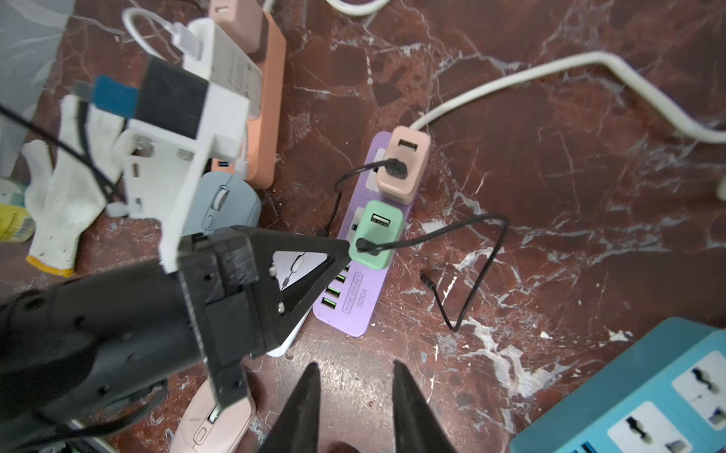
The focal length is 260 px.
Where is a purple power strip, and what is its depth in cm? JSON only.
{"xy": [361, 287], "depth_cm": 20.9}
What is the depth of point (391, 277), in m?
0.235
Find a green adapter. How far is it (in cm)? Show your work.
Location: (379, 228)
Opposite edges: (357, 227), (392, 241)
Size in the image = sqrt((392 - 357)**2 + (241 - 227)**2) = 38 px
Physical size ~ 2.5 cm
Depth = focal length * physical size / size in the image = 260 * 2.5 / 38 = 17.1 cm
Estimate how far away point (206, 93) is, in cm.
12.6
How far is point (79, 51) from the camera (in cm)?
34.2
